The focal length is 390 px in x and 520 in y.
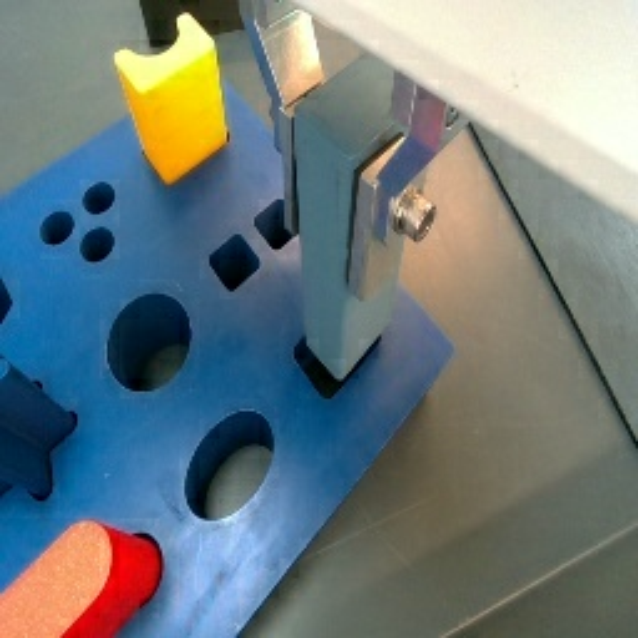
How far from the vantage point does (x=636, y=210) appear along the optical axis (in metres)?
0.06

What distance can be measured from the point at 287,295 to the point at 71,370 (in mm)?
115

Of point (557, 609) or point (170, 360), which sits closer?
point (557, 609)

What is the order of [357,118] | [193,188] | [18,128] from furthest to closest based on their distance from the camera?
[18,128], [193,188], [357,118]

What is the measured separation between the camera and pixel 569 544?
0.23 metres

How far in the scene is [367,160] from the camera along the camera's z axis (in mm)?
120

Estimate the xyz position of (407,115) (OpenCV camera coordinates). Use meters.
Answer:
(0.024, -0.038, 0.096)

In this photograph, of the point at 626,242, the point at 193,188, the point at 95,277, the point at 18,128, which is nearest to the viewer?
the point at 95,277

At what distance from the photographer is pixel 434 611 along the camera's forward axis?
8.35 inches

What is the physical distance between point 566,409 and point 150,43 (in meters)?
0.41

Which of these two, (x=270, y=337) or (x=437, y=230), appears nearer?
(x=270, y=337)

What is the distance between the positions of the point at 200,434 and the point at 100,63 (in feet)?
0.99

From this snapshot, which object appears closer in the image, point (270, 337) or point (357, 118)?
point (357, 118)

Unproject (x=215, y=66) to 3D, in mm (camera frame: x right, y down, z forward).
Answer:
(-55, -110, 221)

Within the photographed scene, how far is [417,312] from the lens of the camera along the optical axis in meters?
0.22

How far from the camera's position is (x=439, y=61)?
7.3 centimetres

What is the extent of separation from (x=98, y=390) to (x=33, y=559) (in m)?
0.06

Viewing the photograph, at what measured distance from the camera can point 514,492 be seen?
0.24m

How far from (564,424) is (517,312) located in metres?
0.07

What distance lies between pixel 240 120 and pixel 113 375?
0.492ft

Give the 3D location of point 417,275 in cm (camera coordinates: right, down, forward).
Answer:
(7.8, -2.6, 28.9)

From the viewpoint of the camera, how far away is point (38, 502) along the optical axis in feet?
0.57

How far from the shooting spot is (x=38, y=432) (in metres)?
0.17
